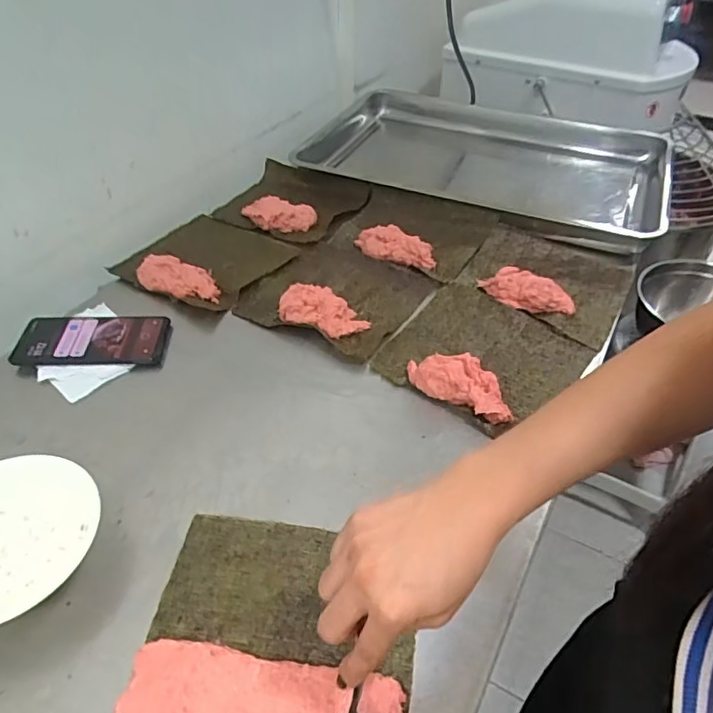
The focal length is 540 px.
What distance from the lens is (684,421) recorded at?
33.1 centimetres

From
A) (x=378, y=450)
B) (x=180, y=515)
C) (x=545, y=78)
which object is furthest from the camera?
(x=545, y=78)

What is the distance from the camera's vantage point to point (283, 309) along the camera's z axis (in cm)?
65.6

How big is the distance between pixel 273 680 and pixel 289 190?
77.9 cm

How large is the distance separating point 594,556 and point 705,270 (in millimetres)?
681

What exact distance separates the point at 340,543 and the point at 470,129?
961 mm

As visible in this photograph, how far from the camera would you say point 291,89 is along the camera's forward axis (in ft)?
3.54

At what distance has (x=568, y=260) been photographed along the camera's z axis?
2.475 ft

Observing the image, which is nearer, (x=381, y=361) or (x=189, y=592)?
(x=189, y=592)

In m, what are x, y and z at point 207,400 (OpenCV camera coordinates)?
(-0.162, 0.048, 0.584)

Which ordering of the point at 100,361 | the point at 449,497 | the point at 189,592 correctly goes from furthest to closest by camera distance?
the point at 100,361 → the point at 189,592 → the point at 449,497

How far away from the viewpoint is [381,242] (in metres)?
0.75

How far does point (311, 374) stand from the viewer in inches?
23.83

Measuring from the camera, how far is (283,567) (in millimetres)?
443

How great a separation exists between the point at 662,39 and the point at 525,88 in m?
0.29

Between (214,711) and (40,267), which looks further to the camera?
(40,267)

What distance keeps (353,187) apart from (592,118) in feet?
2.11

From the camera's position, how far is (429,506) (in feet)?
1.03

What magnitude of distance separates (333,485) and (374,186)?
0.51 meters

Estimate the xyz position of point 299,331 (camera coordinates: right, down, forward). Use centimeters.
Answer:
(-6.9, -2.9, 64.2)

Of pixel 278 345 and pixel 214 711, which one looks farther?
pixel 278 345

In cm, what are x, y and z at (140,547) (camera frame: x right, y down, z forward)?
(-18.7, 16.5, 46.3)

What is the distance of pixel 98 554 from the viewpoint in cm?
45.6
